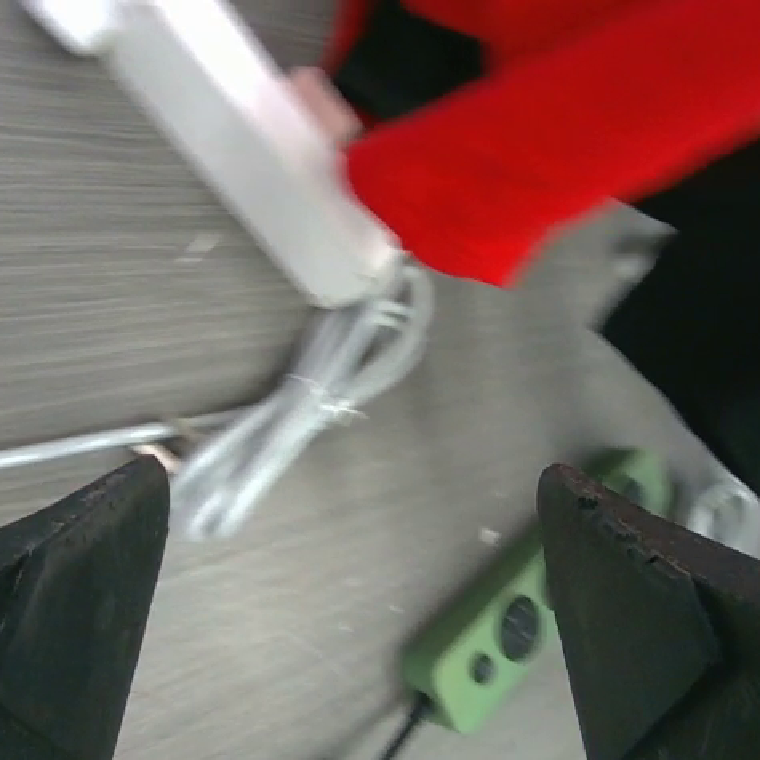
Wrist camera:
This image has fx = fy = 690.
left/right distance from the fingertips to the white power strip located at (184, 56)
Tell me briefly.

It comes to 7.1 centimeters to the left.

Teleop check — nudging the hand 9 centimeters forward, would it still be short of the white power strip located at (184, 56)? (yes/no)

Yes

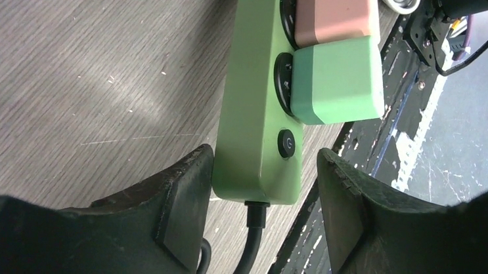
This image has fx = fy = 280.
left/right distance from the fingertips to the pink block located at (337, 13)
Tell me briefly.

It comes to 4.1 centimeters to the right.

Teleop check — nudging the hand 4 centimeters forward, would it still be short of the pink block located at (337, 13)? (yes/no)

Yes

